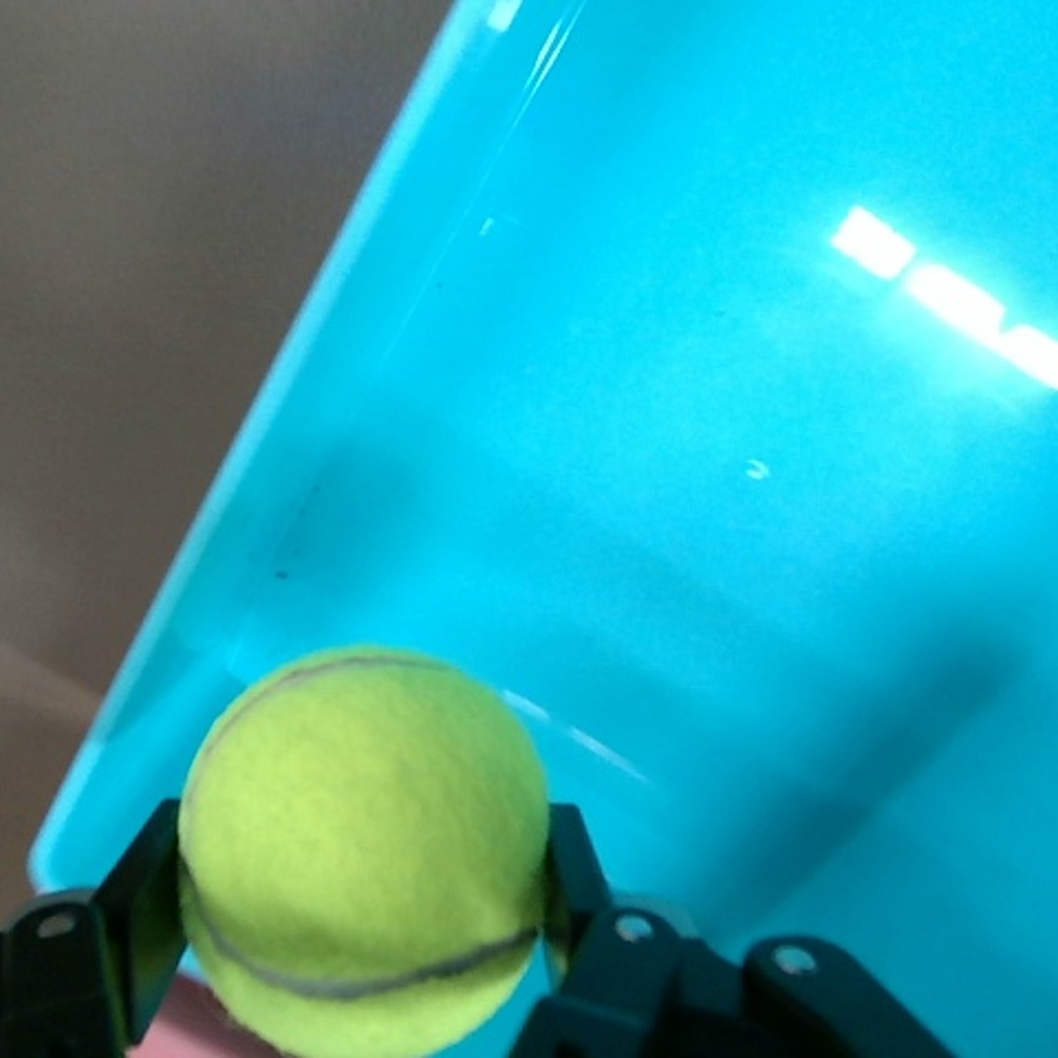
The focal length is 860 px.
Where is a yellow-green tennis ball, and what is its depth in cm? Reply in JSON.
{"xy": [364, 805], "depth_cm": 12.8}
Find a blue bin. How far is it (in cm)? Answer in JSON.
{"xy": [693, 406], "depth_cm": 21.0}
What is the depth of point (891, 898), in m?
0.247
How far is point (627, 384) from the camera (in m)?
0.211
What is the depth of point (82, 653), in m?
0.262
